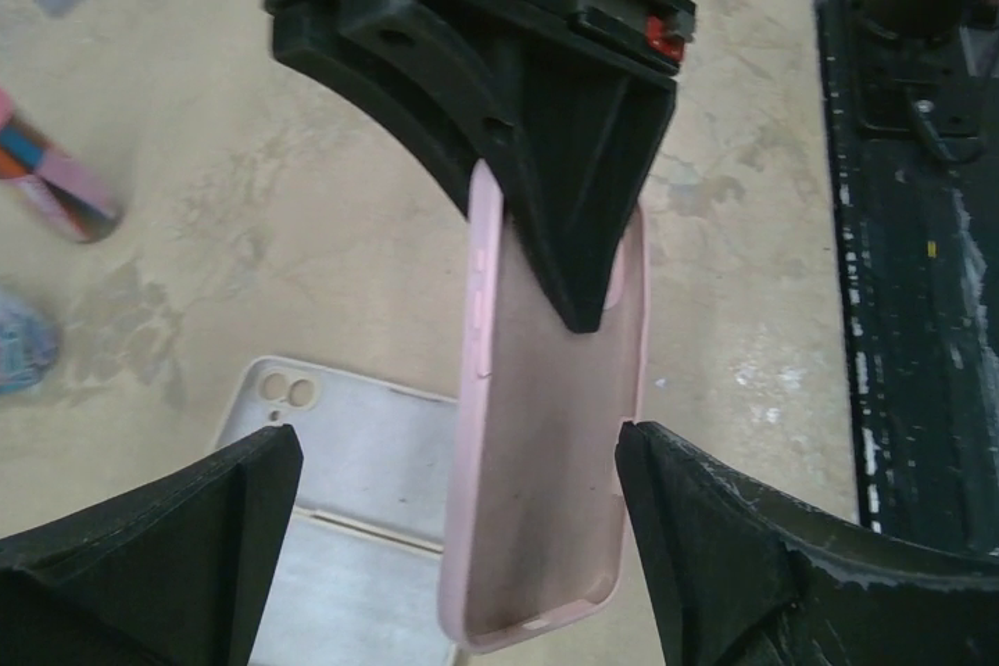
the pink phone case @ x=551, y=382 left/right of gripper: right
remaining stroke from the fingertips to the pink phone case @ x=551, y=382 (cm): 3.7
